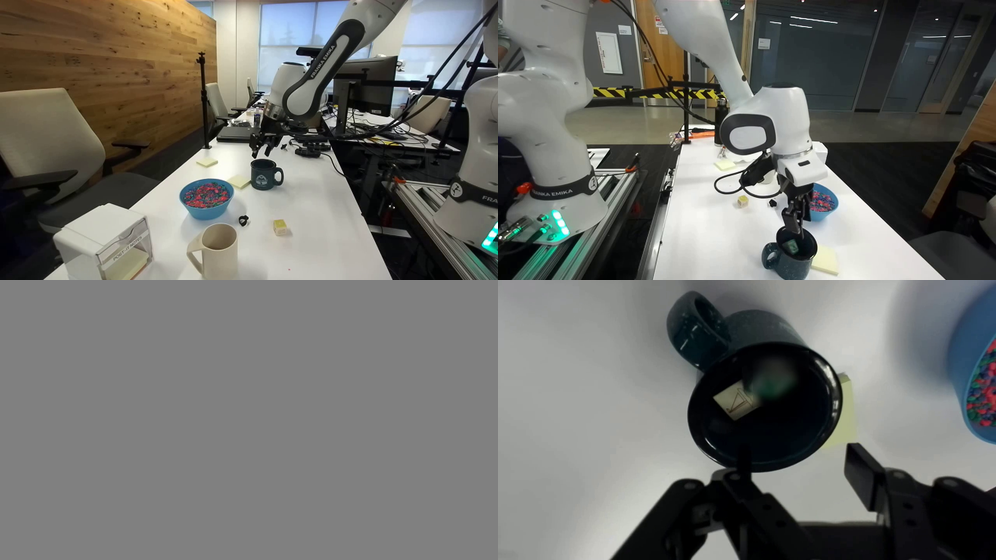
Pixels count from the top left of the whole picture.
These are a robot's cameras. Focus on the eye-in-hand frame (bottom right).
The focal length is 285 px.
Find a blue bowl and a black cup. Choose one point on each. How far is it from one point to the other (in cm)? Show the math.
Blue bowl: at (962, 359), depth ≈ 24.7 cm
Black cup: at (777, 435), depth ≈ 22.9 cm
Difference across the image ≈ 17.4 cm
Depth difference = 24.7 - 22.9 = 1.8 cm
Straight-line distance = √(difference across the image² + depth difference²) = √(17.4² + 1.8²) = 17.5 cm
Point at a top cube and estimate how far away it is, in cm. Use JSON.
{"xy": [734, 401], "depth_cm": 23.6}
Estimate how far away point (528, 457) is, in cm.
30.6
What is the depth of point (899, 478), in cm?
12.1
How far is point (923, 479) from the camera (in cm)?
40.6
